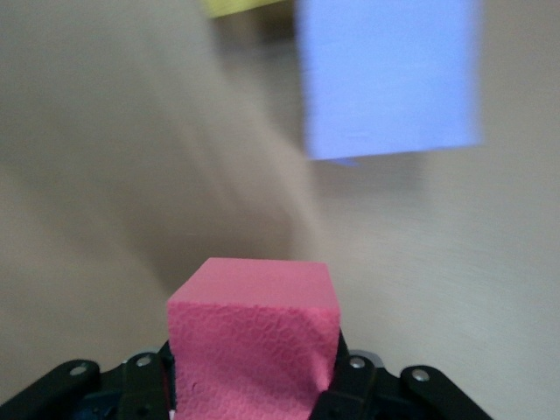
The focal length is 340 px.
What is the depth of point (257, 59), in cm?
18.2
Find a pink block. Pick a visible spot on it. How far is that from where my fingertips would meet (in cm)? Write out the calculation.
Where the fingertips would meet: pixel (261, 341), depth ≈ 16.4 cm
Pink block: pixel (255, 323), depth ≈ 11.4 cm
Ahead = object depth − fingertip depth = 11.4 − 16.4 = -5.0 cm
Right of the fingertips ≈ 0.1 cm
Down from the fingertips ≈ -2.5 cm
Distance = √(ahead² + right² + down²) = √((-5.0)² + 0.1² + (-2.5)²) = 5.6 cm
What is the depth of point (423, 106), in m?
0.127
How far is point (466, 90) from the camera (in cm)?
12.5
